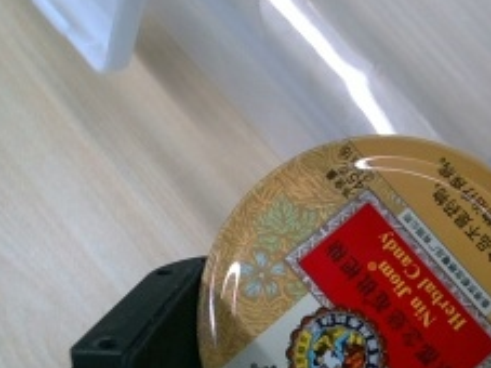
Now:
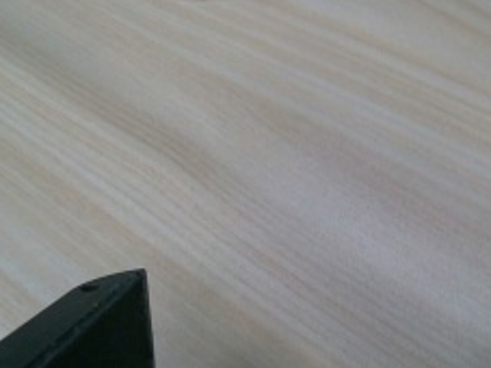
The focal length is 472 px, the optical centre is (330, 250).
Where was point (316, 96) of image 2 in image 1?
hidden
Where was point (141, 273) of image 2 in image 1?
on the gripper
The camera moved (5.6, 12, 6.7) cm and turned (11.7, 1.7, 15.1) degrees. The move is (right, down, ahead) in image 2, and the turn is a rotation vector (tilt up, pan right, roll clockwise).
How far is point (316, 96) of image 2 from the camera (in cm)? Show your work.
Match in image 1: hidden, so can't triangulate
Depth ≈ 14.0 cm
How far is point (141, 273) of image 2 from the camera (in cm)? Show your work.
Match in image 1: it moves with the camera, so can't triangulate
Depth ≈ 8.2 cm
